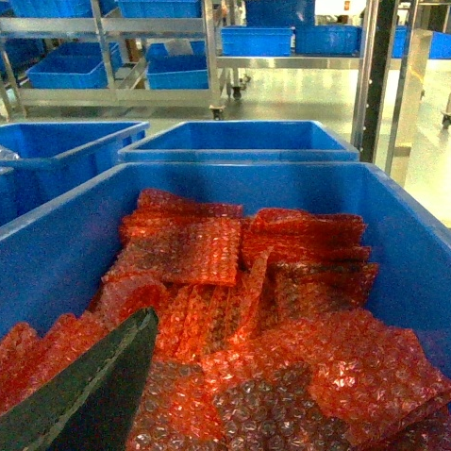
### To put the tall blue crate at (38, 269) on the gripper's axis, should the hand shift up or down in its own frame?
down

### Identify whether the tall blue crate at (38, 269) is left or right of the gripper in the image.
left

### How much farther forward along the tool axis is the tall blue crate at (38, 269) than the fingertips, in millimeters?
~178 mm

